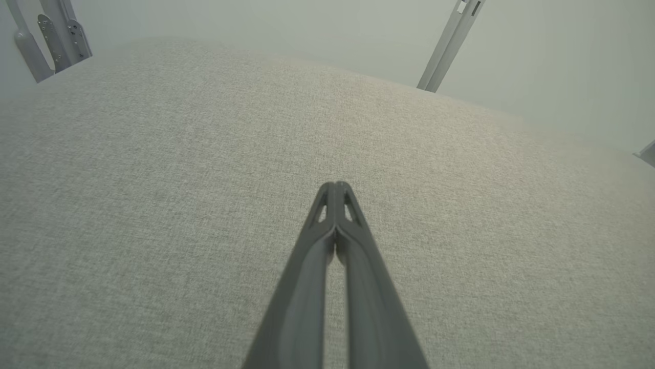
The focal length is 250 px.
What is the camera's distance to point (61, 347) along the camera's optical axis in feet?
0.35

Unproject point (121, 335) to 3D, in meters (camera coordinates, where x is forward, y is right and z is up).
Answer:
(0.117, -0.103, -0.080)

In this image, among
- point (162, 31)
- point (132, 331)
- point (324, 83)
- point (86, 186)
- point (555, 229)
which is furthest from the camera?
point (162, 31)

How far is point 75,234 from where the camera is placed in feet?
0.46

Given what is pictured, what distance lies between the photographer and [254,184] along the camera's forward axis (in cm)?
19.1

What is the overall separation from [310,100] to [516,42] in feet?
2.40

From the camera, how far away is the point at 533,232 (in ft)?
0.73

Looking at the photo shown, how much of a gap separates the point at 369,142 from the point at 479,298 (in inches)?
6.45

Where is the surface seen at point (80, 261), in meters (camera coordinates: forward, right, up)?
(0.132, -0.140, -0.049)

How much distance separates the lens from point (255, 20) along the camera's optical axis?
0.65 metres

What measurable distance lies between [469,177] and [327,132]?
0.506 feet

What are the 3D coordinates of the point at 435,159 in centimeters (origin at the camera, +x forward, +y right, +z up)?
(26.5, 11.5, 1.7)

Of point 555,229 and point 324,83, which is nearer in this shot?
point 555,229

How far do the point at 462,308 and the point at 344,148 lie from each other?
16.0 centimetres

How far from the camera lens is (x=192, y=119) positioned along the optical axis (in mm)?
231

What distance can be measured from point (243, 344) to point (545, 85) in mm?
1037

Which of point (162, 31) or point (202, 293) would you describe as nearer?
point (202, 293)

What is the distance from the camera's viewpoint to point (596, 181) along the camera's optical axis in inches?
12.63

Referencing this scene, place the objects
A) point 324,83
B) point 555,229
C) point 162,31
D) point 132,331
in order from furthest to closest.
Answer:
point 162,31, point 324,83, point 555,229, point 132,331

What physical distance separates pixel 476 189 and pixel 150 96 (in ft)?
1.11

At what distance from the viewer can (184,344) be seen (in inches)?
4.78

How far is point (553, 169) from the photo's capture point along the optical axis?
12.14 inches

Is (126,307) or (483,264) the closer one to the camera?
(126,307)
